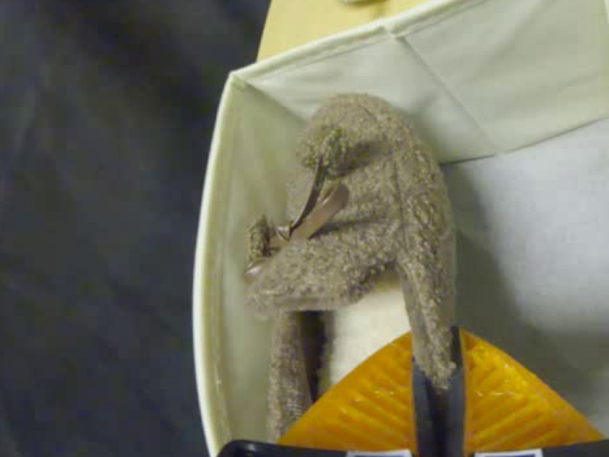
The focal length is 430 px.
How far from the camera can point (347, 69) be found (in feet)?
0.64

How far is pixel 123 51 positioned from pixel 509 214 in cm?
53.3

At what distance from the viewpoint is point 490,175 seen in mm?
265

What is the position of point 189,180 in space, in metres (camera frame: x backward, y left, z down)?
(-0.587, 0.164, -0.070)

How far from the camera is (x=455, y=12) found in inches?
5.70

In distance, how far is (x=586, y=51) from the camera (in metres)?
0.15

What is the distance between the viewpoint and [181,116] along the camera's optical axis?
579mm

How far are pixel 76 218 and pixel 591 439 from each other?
53.4cm

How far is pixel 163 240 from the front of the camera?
1.826 feet

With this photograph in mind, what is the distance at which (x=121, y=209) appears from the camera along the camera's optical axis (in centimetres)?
51.7

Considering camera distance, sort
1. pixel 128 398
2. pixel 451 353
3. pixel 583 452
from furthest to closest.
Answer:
pixel 128 398, pixel 451 353, pixel 583 452

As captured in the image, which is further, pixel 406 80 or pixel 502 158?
pixel 502 158

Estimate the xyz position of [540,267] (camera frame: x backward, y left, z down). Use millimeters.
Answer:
(-232, -141, 31)

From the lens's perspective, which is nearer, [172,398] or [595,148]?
[595,148]

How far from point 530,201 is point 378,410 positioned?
0.668 feet

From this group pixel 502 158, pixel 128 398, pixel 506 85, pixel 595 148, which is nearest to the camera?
pixel 506 85

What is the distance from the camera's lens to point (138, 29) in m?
0.52

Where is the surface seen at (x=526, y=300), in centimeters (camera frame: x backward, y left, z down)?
(-23.5, -13.2, 5.5)

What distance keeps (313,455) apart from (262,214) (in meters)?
0.14

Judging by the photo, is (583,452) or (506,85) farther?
(506,85)

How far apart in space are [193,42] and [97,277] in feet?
1.33

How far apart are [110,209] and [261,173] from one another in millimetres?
369

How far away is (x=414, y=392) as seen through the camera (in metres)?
0.11
